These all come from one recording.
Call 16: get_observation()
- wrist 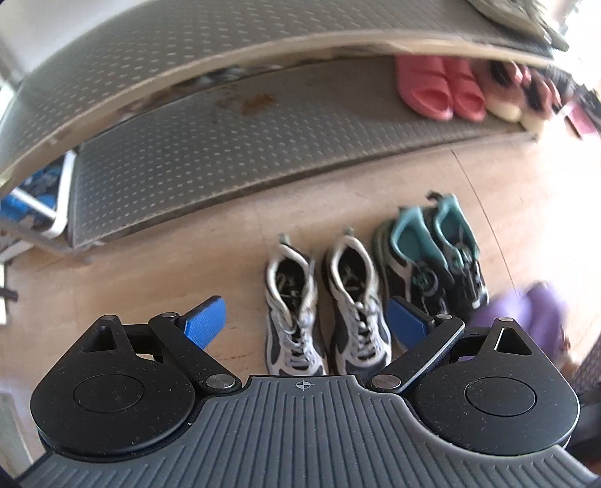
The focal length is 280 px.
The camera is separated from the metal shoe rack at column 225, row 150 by 47.8 centimetres.
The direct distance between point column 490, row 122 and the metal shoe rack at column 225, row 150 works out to 59.0 centimetres.
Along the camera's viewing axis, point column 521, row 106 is 47.2 centimetres out.
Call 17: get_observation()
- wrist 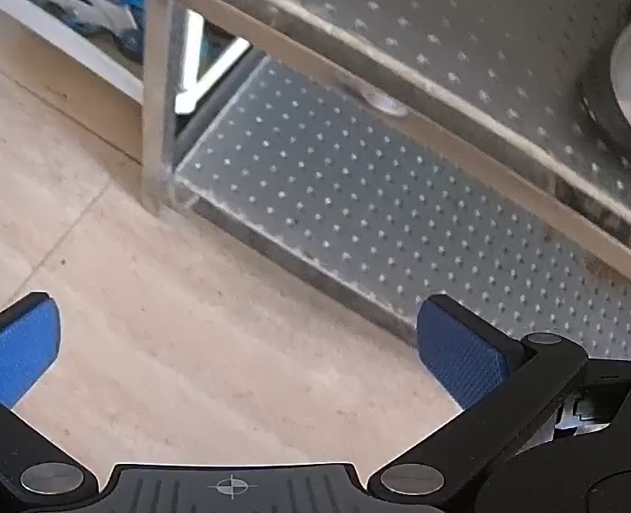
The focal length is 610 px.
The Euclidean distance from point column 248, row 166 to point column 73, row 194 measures 17.4 centimetres.
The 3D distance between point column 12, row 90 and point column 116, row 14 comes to 15.6 centimetres.
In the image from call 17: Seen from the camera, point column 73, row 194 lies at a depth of 55.9 centimetres.
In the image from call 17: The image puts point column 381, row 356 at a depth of 58.1 centimetres.
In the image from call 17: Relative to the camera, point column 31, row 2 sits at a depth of 52.6 centimetres.
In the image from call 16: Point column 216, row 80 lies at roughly 52.6 centimetres from the camera.
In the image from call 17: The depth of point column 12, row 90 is 57.9 centimetres.
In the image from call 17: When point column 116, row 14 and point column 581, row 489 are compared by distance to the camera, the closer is point column 581, row 489.
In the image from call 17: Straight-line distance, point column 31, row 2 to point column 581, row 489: 62.4 centimetres.
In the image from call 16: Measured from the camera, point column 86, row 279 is 44.9 centimetres away.
